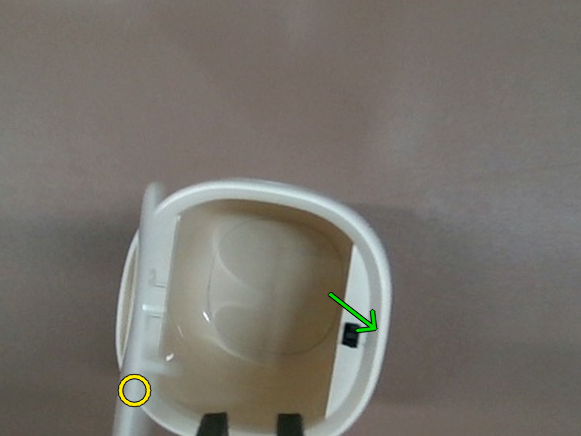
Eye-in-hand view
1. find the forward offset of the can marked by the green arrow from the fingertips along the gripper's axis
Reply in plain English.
The can marked by the green arrow: 106 mm.
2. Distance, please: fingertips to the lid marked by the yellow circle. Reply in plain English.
About 134 mm straight-line.
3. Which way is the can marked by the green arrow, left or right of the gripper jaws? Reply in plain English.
Right, I think.
